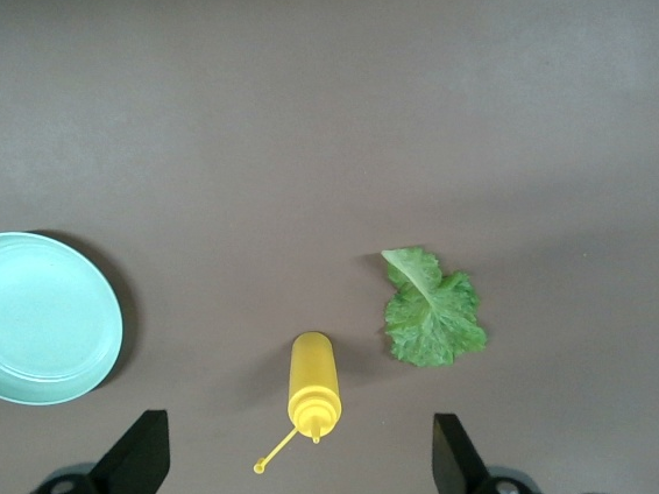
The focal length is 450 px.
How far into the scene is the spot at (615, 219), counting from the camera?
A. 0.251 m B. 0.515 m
B.

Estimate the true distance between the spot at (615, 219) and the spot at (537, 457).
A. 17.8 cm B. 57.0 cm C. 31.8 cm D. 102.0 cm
C.

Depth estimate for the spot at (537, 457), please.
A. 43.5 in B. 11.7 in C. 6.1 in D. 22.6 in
D.

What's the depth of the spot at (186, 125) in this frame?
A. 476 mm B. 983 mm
A.

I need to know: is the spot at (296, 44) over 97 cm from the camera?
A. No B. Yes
A.

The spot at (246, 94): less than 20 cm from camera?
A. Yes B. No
B.

